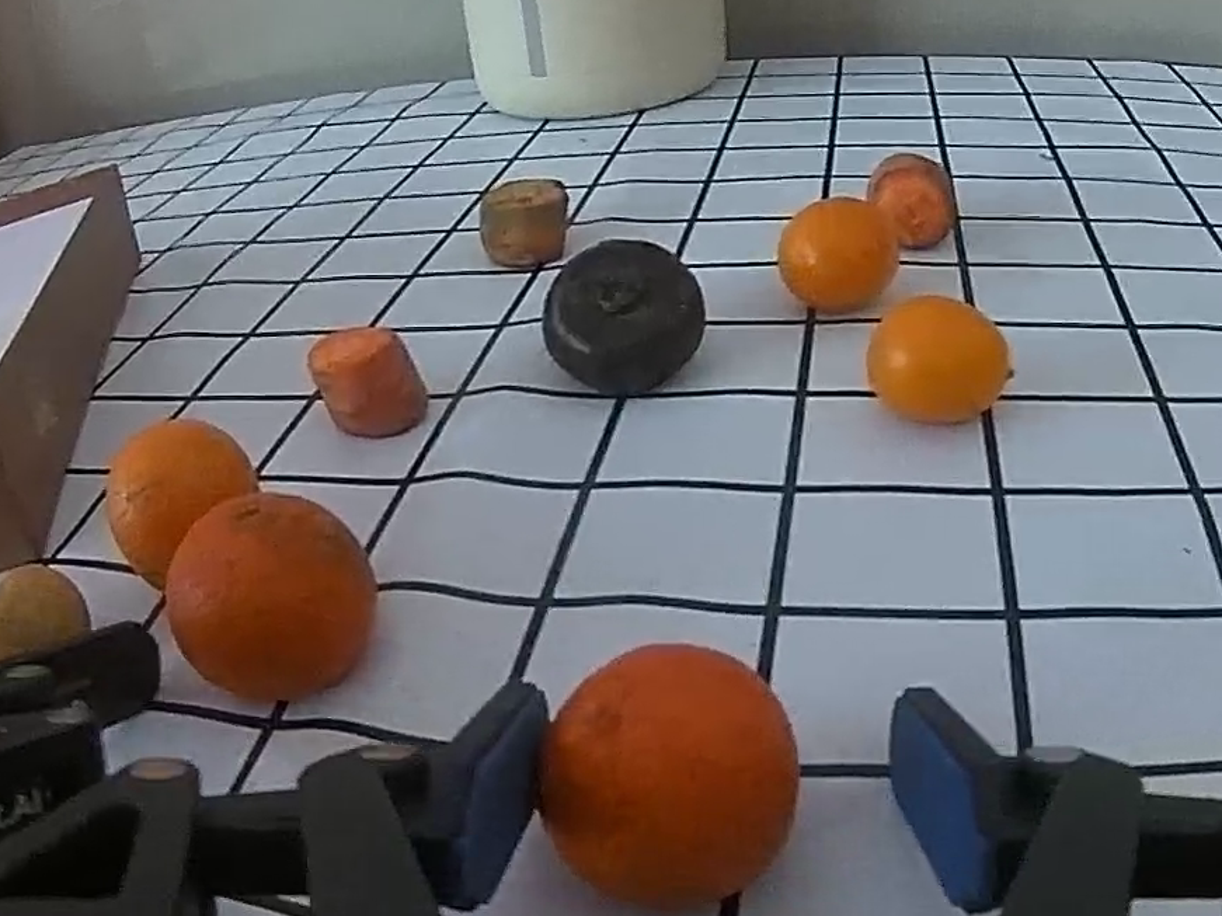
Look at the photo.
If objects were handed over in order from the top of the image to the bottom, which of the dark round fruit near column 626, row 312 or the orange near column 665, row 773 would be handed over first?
the dark round fruit
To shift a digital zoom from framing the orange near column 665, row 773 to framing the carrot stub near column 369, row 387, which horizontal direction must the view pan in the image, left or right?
left
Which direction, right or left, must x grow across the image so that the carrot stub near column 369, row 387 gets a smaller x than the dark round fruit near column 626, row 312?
right
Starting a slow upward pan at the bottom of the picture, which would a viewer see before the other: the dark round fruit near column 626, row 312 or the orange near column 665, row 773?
the orange
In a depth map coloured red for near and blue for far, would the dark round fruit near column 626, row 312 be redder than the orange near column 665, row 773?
no
